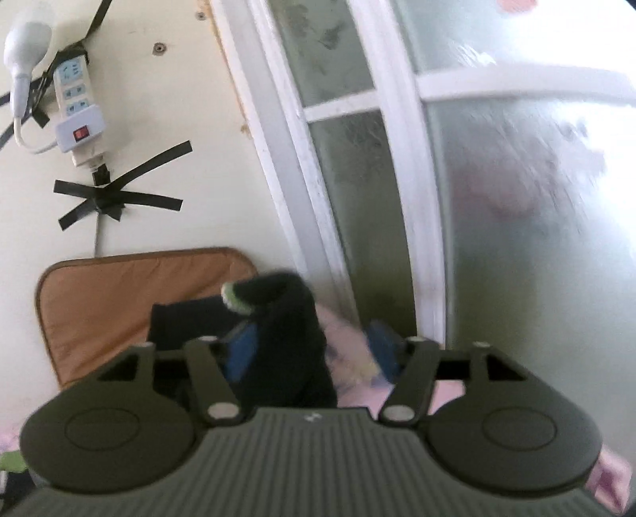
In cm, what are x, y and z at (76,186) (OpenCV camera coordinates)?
(-31.7, -9.2, 28.8)

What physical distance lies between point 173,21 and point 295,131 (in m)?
0.277

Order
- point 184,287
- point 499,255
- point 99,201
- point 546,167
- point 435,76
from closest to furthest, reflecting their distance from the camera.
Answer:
point 546,167 < point 435,76 < point 499,255 < point 99,201 < point 184,287

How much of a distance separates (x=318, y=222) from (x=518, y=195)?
0.343 metres

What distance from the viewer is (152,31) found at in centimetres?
28.5

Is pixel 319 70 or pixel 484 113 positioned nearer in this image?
pixel 484 113

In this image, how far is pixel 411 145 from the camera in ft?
0.932

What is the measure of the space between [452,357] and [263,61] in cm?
46.9

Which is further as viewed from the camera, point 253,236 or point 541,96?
point 253,236

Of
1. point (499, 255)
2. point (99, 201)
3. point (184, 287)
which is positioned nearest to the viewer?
point (499, 255)

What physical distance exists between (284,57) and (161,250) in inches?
13.28

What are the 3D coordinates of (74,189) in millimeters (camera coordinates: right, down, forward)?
(-320, -87, 287)

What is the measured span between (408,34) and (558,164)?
0.184 metres

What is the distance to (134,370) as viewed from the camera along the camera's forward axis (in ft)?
0.230

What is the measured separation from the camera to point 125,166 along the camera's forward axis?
32.6 centimetres

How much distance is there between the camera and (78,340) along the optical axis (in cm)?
31.8

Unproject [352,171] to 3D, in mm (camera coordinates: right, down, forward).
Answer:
(56, -123, 417)

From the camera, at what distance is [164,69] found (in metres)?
0.317

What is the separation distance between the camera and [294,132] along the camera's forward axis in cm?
43.8

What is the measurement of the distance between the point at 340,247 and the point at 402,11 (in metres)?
0.383

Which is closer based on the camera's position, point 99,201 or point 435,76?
point 435,76

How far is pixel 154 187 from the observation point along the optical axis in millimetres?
358

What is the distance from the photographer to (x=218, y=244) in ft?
1.411
